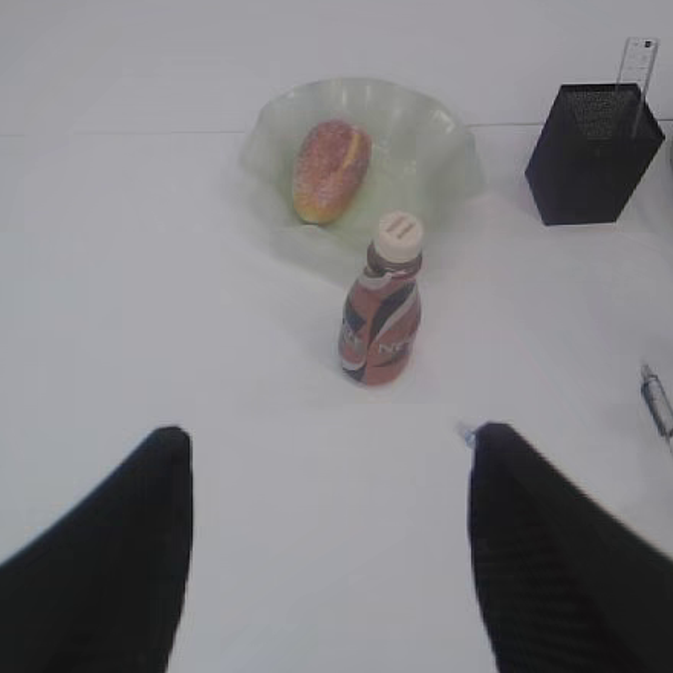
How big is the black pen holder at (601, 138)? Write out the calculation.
True size: about 13.1 cm
Opposite edges: (565, 224), (624, 84)
Size in the image = sqrt((624 - 565)^2 + (224 - 84)^2) = 152 px
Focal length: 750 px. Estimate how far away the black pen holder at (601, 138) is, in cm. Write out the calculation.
Distance from the camera = focal length * true size / size in the image = 750 * 13.1 / 152 = 64.6 cm
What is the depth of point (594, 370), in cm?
61.8
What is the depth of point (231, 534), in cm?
52.5
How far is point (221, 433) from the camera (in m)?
0.569
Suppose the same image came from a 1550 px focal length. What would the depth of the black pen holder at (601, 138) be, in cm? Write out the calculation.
Distance from the camera = focal length * true size / size in the image = 1550 * 13.1 / 152 = 133.6 cm
